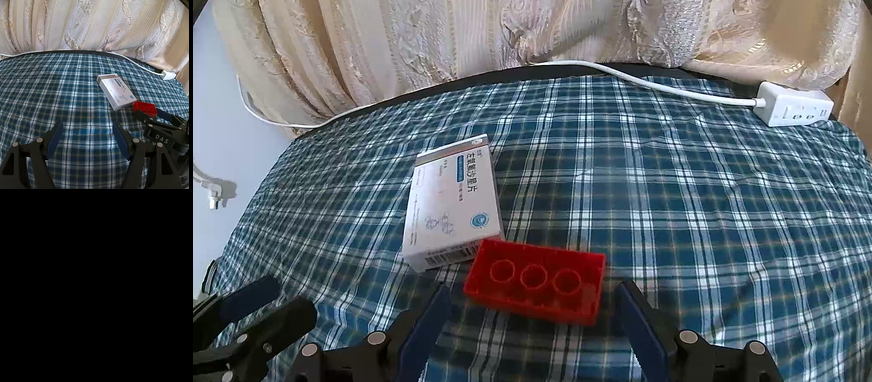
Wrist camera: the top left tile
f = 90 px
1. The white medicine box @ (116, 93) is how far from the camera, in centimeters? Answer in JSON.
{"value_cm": 20.1}
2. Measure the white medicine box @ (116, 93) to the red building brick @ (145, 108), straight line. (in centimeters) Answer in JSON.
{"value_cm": 7.9}
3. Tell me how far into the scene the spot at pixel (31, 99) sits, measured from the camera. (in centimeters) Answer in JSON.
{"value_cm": 17.5}
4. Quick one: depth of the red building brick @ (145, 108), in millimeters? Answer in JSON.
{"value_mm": 188}
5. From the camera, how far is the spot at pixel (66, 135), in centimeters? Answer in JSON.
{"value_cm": 14.1}
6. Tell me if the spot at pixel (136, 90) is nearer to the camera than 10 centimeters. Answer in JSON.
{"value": false}
